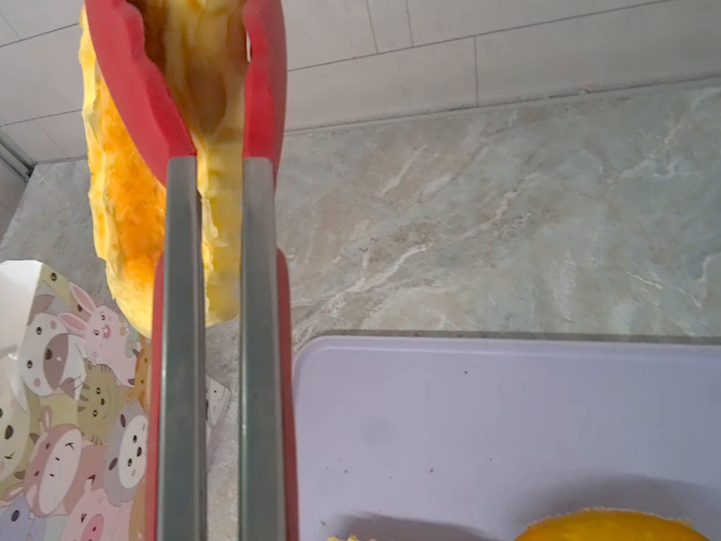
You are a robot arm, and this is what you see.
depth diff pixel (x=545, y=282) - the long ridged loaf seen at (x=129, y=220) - 387 mm
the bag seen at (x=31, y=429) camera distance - 274 mm
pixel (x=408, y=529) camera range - 441 mm
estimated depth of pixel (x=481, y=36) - 587 mm
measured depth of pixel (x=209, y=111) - 129 mm
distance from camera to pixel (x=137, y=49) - 114 mm
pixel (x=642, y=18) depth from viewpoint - 564 mm
